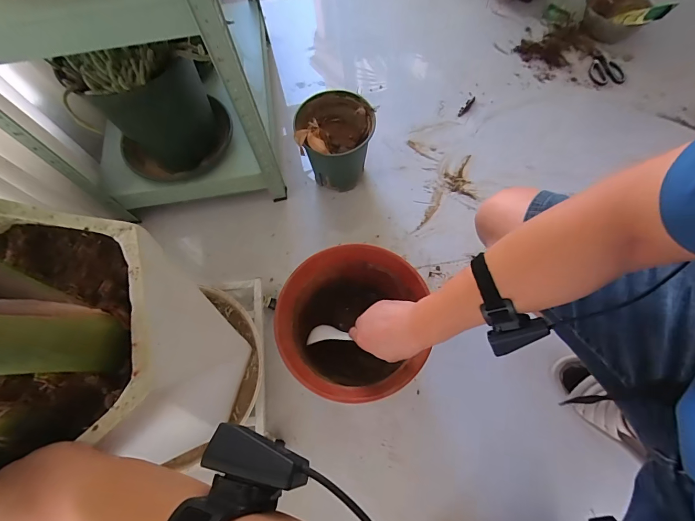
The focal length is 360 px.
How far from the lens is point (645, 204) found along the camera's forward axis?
0.303 m

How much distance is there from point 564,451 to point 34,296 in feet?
2.672

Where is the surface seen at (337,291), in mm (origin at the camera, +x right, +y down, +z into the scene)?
(-20, 62, 711)

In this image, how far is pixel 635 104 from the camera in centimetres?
100.9

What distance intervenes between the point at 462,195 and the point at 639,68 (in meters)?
0.729

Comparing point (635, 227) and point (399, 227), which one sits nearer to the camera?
point (635, 227)

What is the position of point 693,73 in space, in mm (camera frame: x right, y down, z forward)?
(992, -538, 1024)

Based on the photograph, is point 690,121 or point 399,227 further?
point 690,121

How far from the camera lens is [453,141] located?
0.972 m

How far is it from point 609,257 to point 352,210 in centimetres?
65.8

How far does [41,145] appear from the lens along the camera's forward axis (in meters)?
0.641

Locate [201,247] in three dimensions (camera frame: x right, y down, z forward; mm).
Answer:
(-392, -36, 961)

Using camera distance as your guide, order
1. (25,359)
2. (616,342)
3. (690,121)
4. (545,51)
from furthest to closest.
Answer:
(545,51) > (690,121) > (616,342) > (25,359)

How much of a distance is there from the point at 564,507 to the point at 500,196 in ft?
1.828

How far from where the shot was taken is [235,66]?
55.4cm

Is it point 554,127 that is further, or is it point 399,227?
point 554,127

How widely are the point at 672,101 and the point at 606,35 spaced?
0.899 ft

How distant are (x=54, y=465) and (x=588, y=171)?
3.832 feet

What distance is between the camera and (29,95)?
2.415ft

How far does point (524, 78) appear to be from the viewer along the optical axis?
3.473ft

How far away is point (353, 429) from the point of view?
701 mm

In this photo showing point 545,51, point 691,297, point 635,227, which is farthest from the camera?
point 545,51

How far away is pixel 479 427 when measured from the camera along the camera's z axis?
0.699 m
